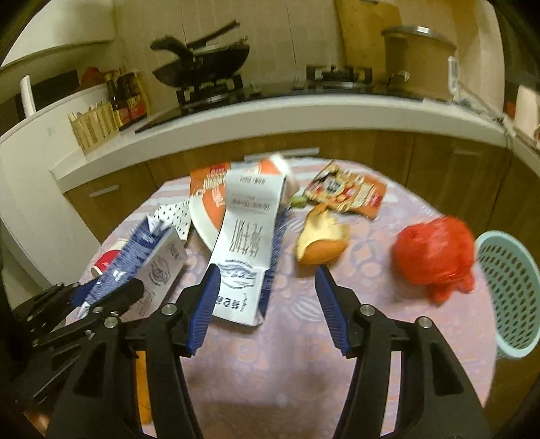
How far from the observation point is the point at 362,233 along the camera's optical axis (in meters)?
0.229

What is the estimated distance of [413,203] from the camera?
0.836ft

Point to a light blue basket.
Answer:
[510,290]

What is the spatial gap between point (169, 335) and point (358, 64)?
3.178 ft

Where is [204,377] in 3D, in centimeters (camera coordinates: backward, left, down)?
(-13.7, 5.7, 13.8)

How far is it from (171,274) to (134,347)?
0.433 ft

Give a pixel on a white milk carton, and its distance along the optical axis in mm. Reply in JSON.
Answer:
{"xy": [246, 243], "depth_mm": 178}

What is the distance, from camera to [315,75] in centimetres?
52.2

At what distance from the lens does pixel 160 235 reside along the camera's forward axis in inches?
6.86

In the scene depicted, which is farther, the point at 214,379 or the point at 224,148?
the point at 224,148

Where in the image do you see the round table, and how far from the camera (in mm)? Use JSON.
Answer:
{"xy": [337, 371], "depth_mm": 130}

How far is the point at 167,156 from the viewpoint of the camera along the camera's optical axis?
1.262 ft

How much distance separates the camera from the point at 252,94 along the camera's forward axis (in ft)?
1.344

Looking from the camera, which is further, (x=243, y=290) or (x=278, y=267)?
(x=278, y=267)

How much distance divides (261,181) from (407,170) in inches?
16.31

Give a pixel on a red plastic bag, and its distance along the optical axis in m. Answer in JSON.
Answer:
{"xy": [435, 253], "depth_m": 0.117}

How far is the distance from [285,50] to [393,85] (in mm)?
470

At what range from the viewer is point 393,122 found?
316 mm

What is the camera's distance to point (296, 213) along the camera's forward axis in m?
0.272

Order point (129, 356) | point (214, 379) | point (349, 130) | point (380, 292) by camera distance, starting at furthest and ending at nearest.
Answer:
point (349, 130) > point (380, 292) > point (214, 379) > point (129, 356)

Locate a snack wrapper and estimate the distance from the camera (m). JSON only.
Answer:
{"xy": [347, 192], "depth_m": 0.278}

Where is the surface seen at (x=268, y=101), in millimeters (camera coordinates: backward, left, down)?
(-362, 2, -234)
